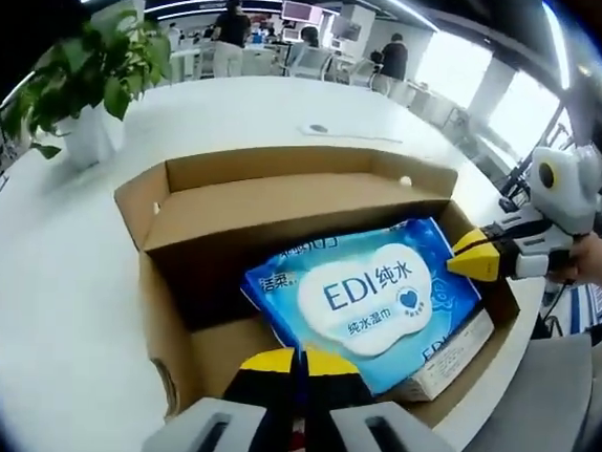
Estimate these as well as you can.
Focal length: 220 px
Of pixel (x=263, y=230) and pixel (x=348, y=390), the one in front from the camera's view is pixel (x=348, y=390).
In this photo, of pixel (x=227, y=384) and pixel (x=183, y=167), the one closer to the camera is pixel (x=227, y=384).
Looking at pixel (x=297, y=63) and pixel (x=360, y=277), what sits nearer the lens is pixel (x=360, y=277).
